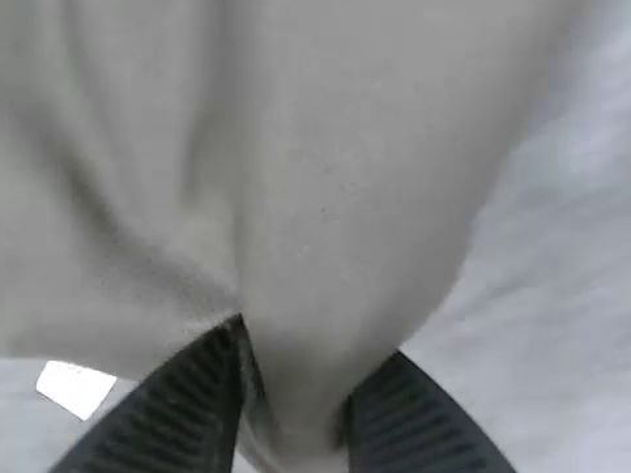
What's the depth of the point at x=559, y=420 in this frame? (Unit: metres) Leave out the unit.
0.195
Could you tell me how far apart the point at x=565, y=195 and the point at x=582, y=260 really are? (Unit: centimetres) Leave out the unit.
2.2
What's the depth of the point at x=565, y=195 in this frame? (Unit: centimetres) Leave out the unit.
16.2
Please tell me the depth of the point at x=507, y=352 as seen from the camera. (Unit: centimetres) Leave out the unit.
18.2
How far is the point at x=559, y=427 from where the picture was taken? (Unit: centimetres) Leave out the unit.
19.6
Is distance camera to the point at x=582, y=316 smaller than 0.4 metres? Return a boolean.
true
